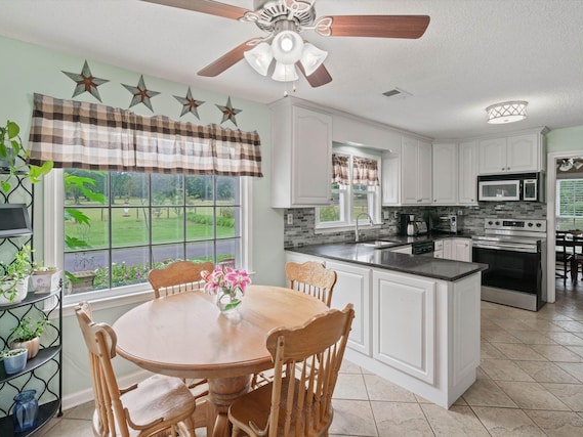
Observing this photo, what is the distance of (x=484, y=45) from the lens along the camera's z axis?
1976mm

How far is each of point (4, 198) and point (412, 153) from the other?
448 cm

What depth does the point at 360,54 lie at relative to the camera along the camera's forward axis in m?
2.12

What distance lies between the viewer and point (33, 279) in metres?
1.85

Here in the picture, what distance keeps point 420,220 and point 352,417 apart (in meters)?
3.82

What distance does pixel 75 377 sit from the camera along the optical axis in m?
2.17

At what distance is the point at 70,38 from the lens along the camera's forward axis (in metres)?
1.92

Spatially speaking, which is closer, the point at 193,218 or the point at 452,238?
the point at 193,218

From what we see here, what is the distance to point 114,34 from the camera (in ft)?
6.13

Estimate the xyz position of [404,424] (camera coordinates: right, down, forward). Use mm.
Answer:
(720, 1314, 1978)

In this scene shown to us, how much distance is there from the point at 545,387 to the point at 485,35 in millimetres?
2545

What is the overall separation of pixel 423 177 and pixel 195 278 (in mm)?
3808

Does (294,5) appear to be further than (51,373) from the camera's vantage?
No

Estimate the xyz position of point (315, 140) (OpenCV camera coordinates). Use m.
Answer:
(0.24, -0.80, 3.20)

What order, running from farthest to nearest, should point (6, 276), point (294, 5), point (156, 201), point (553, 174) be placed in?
1. point (553, 174)
2. point (156, 201)
3. point (6, 276)
4. point (294, 5)

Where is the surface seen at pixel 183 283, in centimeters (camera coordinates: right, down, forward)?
(-82, 50, 236)

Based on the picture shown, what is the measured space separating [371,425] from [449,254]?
321 cm

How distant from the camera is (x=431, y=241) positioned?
13.8 feet

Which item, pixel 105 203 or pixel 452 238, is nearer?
pixel 105 203

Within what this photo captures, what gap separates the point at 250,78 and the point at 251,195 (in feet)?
3.54

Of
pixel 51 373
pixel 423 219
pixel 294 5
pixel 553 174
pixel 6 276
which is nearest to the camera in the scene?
pixel 294 5

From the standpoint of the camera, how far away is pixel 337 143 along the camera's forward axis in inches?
154

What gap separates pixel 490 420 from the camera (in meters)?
2.00
